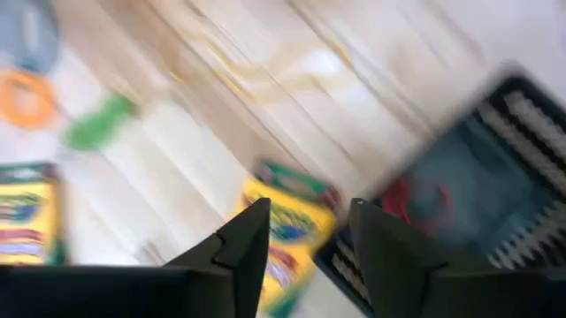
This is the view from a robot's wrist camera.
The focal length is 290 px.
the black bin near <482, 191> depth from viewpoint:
20.5 centimeters.
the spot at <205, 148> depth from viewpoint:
23.9 centimeters.
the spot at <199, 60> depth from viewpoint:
23.7 centimeters.
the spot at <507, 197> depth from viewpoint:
20.2 centimeters.
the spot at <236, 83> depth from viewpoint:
23.3 centimeters.
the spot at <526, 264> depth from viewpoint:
19.7 centimeters.
